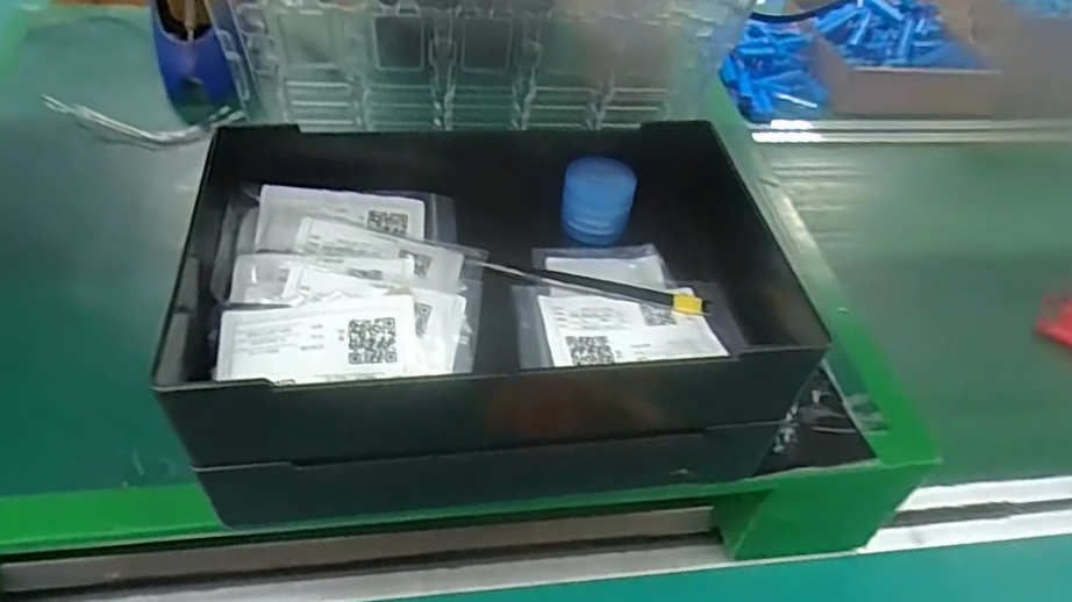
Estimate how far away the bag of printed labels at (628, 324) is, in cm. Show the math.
Edge pixels: (519, 363), (729, 352)
True span ≈ 10.4 cm
Span in pixels = sqrt((729 - 519)^2 + (363 - 352)^2) = 210 px
Focal length ≈ 730 px
Depth = focal length * true span / span in pixels = 730 * 10.4 / 210 = 36.2 cm
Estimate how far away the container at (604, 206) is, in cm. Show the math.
Edge pixels: (599, 156), (599, 246)
True span ≈ 4.8 cm
Span in pixels = 246 - 156 = 90 px
Depth = focal length * true span / span in pixels = 730 * 4.8 / 90 = 38.9 cm
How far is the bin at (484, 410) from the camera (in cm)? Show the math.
Edge pixels: (156, 343), (828, 339)
True span ≈ 35.0 cm
Span in pixels = sqrt((828 - 156)^2 + (343 - 339)^2) = 672 px
Depth = focal length * true span / span in pixels = 730 * 35.0 / 672 = 38.0 cm
